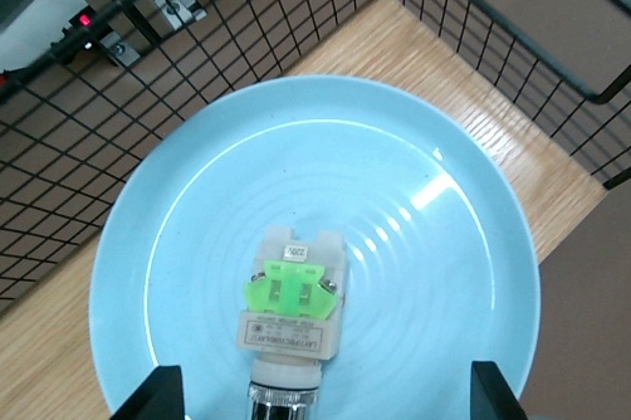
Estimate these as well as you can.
- For the fingers to point straight at the plate at 434,262, how much horizontal and vertical travel is needed?
A. right 0.043 m, up 0.025 m
B. left 0.043 m, down 0.025 m
C. left 0.043 m, up 0.025 m
D. right 0.043 m, down 0.025 m
- A
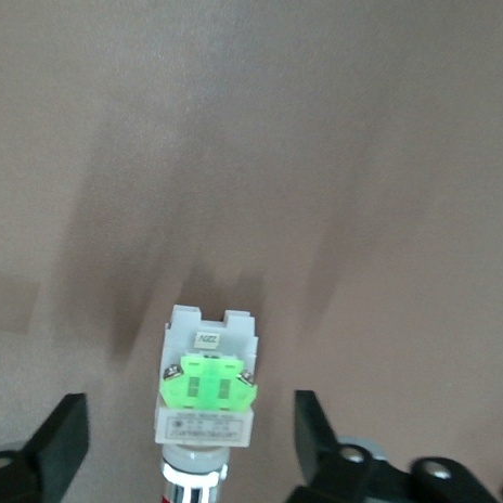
- For the fingers to point straight at the button at 190,431, how much horizontal and vertical travel is needed, in meters?
- Left 0.001 m, down 0.007 m
